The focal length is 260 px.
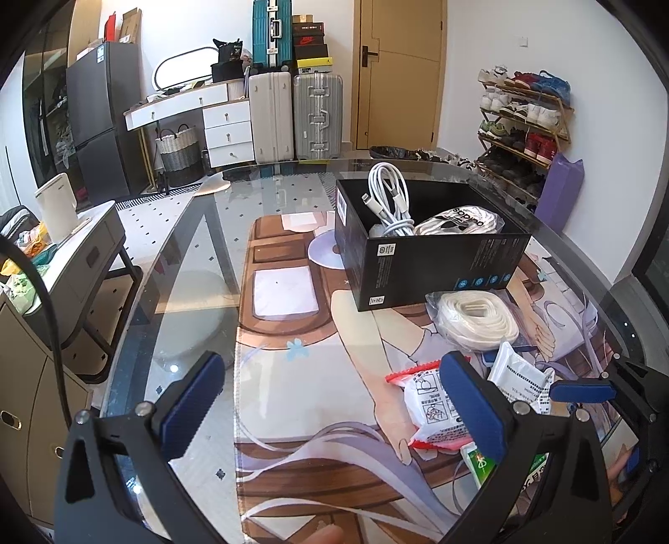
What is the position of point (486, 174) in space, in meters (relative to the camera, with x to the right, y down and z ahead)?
(1.174, -0.797, 1.608)

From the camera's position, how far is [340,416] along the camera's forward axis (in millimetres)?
150

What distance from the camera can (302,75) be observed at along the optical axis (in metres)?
1.349

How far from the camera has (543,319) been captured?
208 millimetres

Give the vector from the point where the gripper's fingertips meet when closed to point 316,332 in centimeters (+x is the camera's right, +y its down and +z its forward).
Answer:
(-1.3, 0.8, 7.1)

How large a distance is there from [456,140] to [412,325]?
250.4 centimetres

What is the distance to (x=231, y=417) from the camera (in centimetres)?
14.4

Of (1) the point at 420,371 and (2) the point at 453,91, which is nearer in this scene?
(1) the point at 420,371

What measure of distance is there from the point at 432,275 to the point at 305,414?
0.147 meters

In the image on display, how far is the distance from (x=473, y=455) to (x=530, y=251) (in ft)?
1.051

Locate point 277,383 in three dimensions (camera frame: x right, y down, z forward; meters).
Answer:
(-0.040, 0.074, 0.167)

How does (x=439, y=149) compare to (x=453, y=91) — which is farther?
(x=439, y=149)

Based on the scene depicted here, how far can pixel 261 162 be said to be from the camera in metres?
1.725

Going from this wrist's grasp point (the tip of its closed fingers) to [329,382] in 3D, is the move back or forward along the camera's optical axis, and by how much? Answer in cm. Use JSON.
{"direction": "forward", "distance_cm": 3.9}

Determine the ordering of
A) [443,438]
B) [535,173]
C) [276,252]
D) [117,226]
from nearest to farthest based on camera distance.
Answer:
[443,438] → [276,252] → [117,226] → [535,173]

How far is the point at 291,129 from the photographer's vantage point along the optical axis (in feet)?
5.250

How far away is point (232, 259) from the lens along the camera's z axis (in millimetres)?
275

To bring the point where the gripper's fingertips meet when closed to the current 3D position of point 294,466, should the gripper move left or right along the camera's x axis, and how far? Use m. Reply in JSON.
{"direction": "left", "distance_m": 0.023}

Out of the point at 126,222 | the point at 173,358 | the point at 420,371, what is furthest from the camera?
the point at 126,222

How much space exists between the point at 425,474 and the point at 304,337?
0.136m

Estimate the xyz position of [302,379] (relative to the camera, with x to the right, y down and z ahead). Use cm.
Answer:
(-2.2, 7.1, 17.0)

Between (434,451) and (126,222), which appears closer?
(434,451)

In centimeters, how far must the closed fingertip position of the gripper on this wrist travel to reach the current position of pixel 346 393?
5.5

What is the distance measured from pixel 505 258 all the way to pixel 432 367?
0.135m

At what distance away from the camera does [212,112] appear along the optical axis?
137.7 cm

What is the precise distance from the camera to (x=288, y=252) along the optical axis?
0.280m

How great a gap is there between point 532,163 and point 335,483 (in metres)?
1.900
